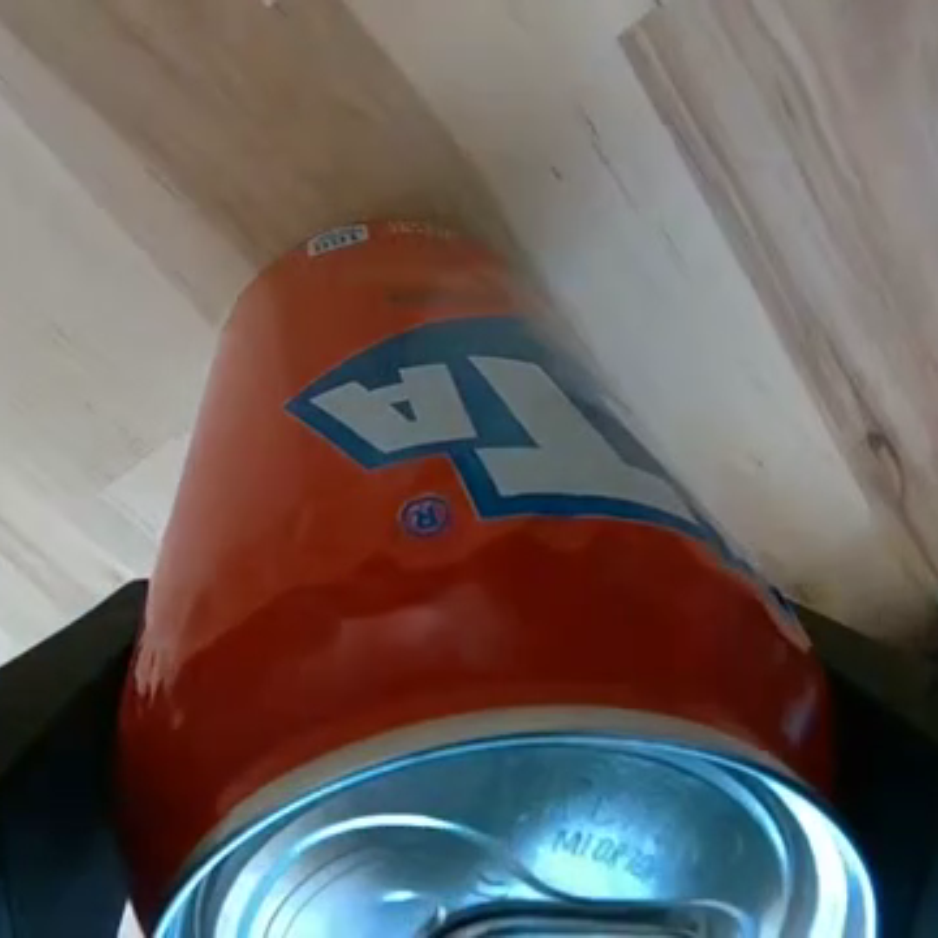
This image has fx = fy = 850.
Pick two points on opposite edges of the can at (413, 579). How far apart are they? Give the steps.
Real size: about 5.7 cm
Edge pixels: (153, 581), (758, 577)
Apparent size = sqrt((758 - 153)^2 + (581 - 577)^2) = 605 px
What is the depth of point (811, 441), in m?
0.187
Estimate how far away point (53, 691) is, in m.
0.075
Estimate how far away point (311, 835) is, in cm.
6.8
